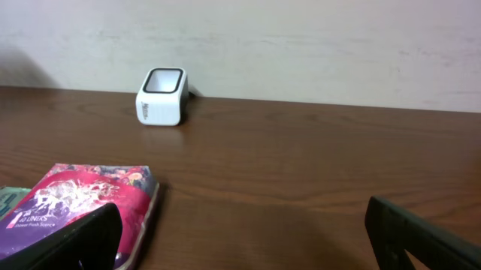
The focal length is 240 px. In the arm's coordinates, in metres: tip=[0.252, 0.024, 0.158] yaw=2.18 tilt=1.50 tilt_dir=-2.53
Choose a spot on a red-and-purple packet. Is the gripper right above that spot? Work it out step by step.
Red-and-purple packet: pixel (76, 187)
Spot straight below the gripper: below the picture
Offset right in the picture ≈ -0.172 m
Offset up in the picture ≈ 0.127 m
Picture right, in the arm's axes = (cos(yaw), sin(yaw)) = (cos(2.18), sin(2.18)) = (-0.572, 0.820)
Picture up, in the arm's axes = (-sin(yaw), cos(yaw)) = (-0.820, -0.572)
Move = offset right * picture right + offset up * picture up = -0.172 * (-0.572, 0.820) + 0.127 * (-0.820, -0.572) = (-0.006, -0.214) m
Target = tip + move = (0.252, 0.024) + (-0.006, -0.214) = (0.246, -0.190) m
Distance to move = sqrt((-0.006)^2 + (-0.214)^2) = 0.214 m
Lined up (within 0.02 m)? 0.214 >= 0.02, so no
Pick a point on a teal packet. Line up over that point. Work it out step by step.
Teal packet: pixel (12, 194)
Spot straight below the gripper: below the picture
Offset right in the picture ≈ -0.264 m
Offset up in the picture ≈ 0.143 m
Picture right, in the arm's axes = (cos(yaw), sin(yaw)) = (cos(2.18), sin(2.18)) = (-0.572, 0.820)
Picture up, in the arm's axes = (-sin(yaw), cos(yaw)) = (-0.820, -0.572)
Move = offset right * picture right + offset up * picture up = -0.264 * (-0.572, 0.820) + 0.143 * (-0.820, -0.572) = (0.034, -0.298) m
Target = tip + move = (0.252, 0.024) + (0.034, -0.298) = (0.286, -0.274) m
Distance to move = sqrt(0.034^2 + (-0.298)^2) = 0.300 m
Lined up to begin with (within 0.02 m)? 0.300 >= 0.02, so no
